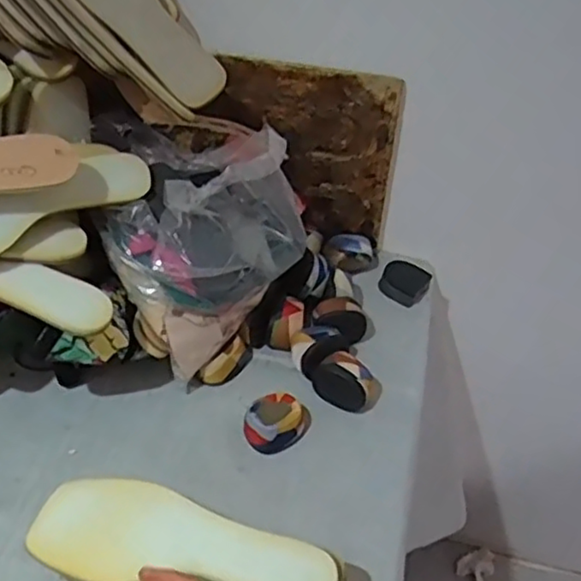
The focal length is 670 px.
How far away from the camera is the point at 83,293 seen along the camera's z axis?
61.5 centimetres

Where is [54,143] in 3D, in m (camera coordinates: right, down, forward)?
(-0.211, -0.132, 0.594)

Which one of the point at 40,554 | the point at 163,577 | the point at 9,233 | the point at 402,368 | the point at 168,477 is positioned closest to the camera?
the point at 163,577

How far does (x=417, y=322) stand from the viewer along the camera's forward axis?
32.59 inches

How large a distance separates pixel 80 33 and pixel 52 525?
0.43 meters

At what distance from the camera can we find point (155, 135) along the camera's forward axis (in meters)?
0.70

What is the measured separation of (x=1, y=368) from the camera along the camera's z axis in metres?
0.76

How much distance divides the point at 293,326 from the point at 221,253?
134mm

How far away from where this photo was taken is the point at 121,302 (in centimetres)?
70.5

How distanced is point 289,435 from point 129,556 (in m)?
0.22

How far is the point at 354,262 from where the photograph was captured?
2.810 feet

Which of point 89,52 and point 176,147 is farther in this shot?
point 176,147

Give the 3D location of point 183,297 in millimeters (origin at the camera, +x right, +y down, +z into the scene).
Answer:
(-108, 7, 678)

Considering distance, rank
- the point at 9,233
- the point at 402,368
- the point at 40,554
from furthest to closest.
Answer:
the point at 402,368 > the point at 9,233 > the point at 40,554

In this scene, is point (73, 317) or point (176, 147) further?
point (176, 147)

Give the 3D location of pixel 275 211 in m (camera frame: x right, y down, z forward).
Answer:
(-0.016, -0.085, 0.710)

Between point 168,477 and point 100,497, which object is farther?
point 168,477

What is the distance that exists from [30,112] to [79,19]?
3.98 inches

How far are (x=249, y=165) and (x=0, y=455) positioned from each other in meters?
0.39

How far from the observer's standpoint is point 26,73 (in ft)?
2.11

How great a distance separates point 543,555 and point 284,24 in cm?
112.5

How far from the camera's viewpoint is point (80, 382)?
29.47 inches

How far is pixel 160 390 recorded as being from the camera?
0.74 meters
